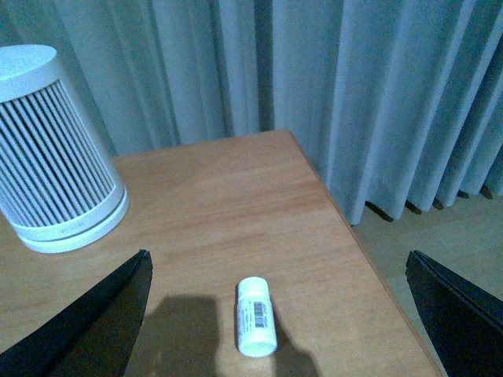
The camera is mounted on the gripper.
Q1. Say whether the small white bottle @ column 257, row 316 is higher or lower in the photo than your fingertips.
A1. lower

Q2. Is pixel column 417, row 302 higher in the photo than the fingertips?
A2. no

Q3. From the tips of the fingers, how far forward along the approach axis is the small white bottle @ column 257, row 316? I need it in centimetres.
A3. around 8.1 cm

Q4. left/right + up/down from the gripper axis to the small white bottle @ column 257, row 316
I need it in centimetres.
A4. 0.4 cm left and 13.0 cm down

